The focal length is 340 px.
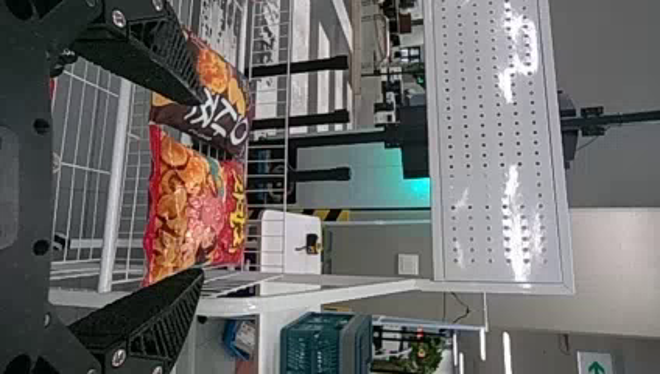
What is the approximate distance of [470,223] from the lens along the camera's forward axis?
0.510 m

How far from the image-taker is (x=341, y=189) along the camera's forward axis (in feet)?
7.246

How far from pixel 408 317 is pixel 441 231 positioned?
62.87 inches

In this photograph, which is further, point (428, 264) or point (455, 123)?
point (428, 264)

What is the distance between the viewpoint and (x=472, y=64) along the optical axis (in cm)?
54.6

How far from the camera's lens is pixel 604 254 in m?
1.700

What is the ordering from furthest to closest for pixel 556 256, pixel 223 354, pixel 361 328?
pixel 223 354 > pixel 361 328 > pixel 556 256

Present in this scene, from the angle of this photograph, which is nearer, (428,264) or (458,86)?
(458,86)

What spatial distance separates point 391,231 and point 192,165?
1.752 m

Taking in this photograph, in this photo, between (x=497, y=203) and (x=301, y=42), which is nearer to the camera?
(x=497, y=203)

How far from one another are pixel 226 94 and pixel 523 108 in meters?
0.448

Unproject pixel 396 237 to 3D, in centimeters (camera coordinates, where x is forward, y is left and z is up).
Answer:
(203.8, -38.5, -30.7)

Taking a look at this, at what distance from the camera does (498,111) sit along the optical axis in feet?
1.726

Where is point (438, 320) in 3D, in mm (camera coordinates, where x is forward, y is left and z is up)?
(1887, -594, -750)

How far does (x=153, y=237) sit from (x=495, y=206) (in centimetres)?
46.5

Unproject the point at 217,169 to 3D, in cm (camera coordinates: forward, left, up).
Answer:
(45.9, 15.7, 2.4)

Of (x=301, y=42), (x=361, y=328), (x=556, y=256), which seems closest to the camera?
(x=556, y=256)

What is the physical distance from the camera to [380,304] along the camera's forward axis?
199.9 cm

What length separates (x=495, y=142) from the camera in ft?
1.705

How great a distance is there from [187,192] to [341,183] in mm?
1834

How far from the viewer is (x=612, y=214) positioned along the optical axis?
172.2 centimetres

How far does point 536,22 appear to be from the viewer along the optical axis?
0.536 meters

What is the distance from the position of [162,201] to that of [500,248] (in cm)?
46.1
